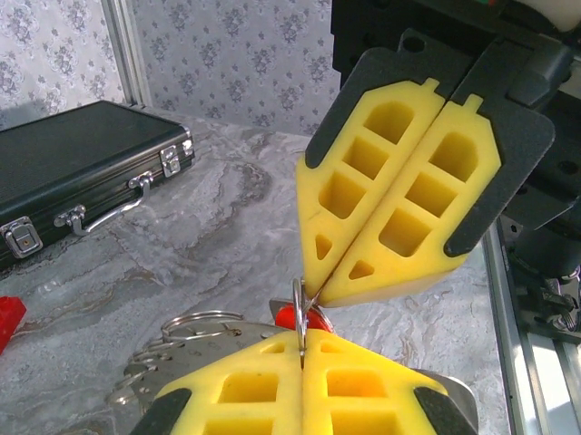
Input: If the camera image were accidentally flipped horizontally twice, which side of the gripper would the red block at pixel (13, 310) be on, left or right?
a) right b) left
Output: b
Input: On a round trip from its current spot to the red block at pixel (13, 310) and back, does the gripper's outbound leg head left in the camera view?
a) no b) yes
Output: b
